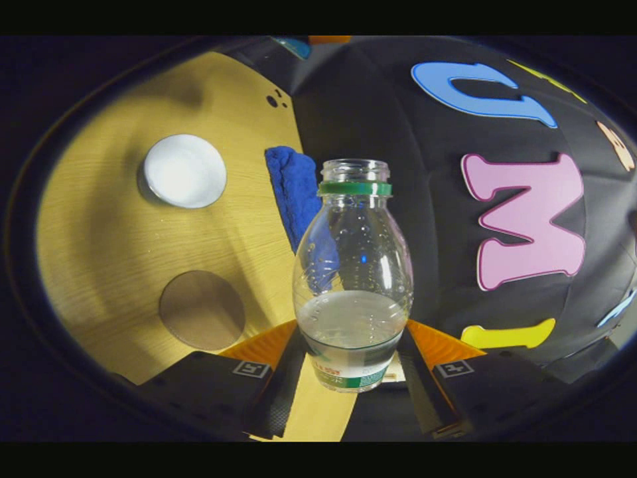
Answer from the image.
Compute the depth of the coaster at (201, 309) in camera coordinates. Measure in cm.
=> 15.5 cm
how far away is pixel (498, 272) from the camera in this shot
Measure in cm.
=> 32.0 cm
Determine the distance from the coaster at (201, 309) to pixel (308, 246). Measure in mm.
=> 142 mm
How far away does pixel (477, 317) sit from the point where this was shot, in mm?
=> 371 mm
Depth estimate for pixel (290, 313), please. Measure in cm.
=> 29.9 cm
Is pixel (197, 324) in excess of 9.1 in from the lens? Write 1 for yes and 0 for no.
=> 0
